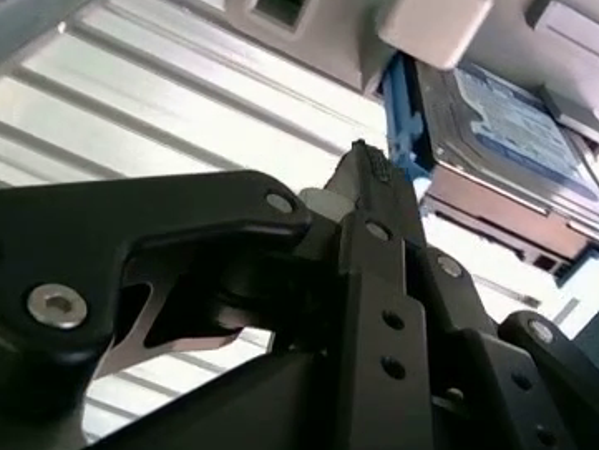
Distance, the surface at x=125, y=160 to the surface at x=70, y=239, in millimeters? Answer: About 325mm apart.
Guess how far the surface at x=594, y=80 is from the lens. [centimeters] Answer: It's roughly 34.2cm from the lens.
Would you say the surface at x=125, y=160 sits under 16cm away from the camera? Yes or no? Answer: no
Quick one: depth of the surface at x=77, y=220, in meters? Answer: Estimated at 0.091m.
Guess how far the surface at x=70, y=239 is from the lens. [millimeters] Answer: Roughly 88mm from the viewpoint.
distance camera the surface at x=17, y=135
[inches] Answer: The depth is 15.6in.
